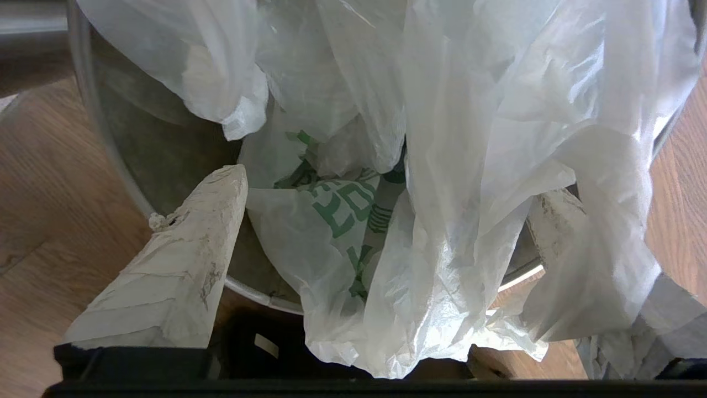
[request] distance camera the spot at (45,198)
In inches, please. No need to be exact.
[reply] 19 in.
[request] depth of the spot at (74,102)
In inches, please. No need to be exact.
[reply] 16 in.
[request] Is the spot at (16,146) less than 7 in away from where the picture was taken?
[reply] No.
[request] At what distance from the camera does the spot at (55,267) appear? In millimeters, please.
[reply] 543 mm.
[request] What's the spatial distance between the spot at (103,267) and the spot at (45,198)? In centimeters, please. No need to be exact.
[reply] 13 cm.
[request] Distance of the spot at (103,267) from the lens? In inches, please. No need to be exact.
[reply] 22 in.
